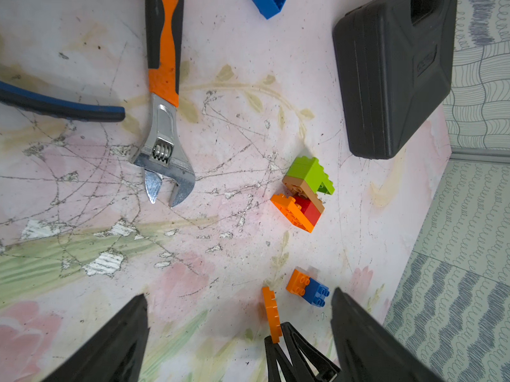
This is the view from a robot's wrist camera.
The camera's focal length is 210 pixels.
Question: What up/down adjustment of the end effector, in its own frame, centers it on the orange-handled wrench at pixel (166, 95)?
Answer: Shift 7.1 centimetres up.

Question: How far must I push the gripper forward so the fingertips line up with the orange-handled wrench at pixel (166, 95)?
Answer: It's 12.1 centimetres.

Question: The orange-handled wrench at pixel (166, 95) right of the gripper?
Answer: no

